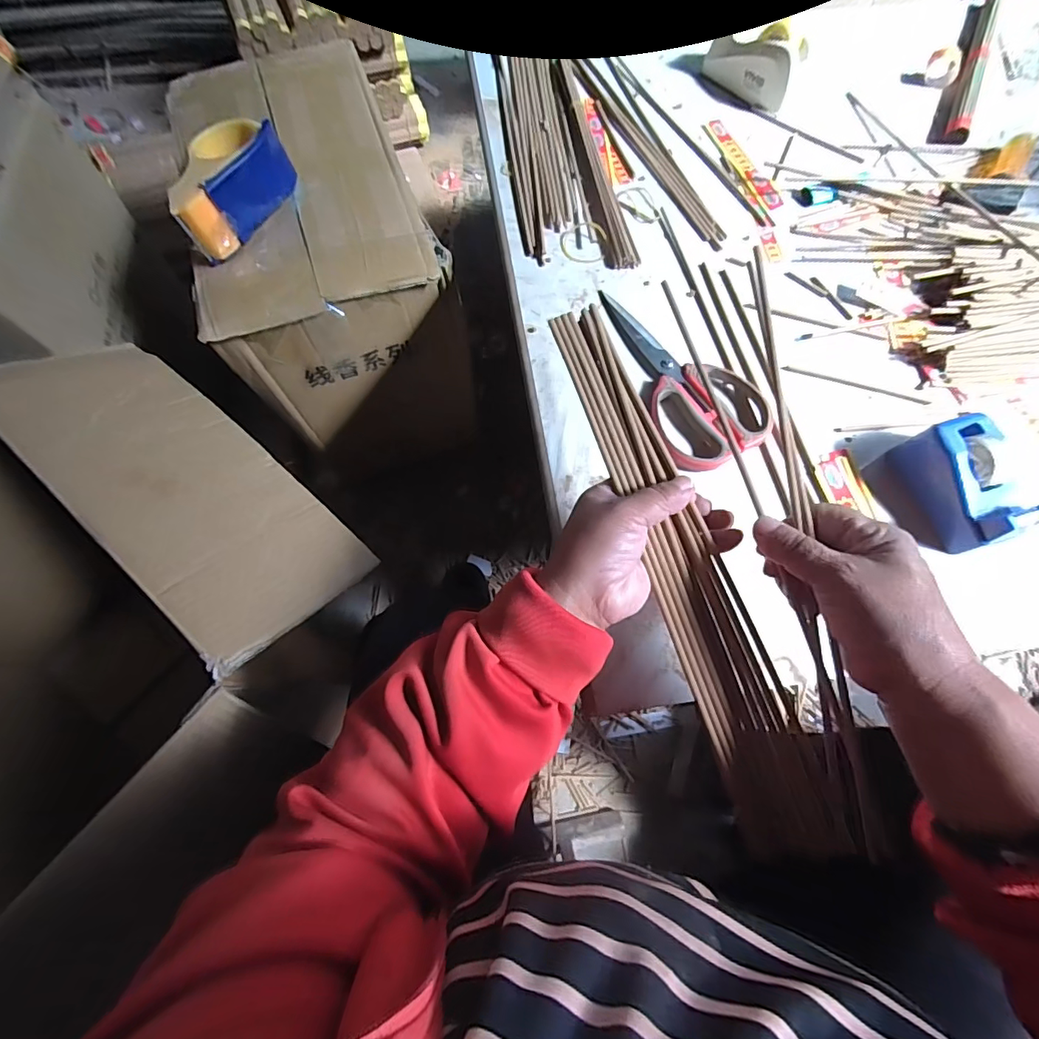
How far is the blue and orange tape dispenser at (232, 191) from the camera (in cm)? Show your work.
Endpoints: (180, 225), (275, 130)
Actual size ≈ 14.5 cm
Size in the image = √((275 - 180)² + (225 - 130)²) = 134 px
Focal length ≈ 480 px
Distance = focal length × actual size / size in the image = 480 × 14.5 / 134 = 51.9 cm
